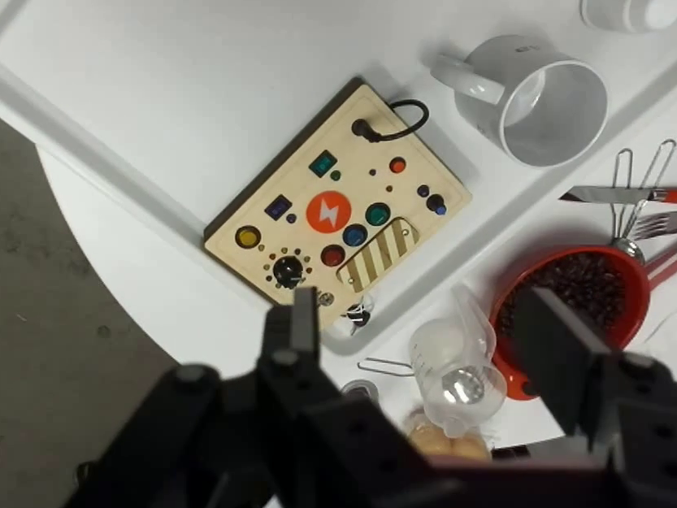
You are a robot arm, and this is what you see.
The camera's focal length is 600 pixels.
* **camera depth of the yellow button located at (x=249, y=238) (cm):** 52.4
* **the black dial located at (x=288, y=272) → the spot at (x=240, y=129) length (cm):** 13.6
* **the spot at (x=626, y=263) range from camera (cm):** 57.1
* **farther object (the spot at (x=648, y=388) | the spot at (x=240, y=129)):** spot at (x=240, y=129)
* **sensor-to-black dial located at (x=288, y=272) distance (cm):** 54.6
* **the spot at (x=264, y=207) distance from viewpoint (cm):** 51.3
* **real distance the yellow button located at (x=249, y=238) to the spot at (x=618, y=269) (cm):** 35.3
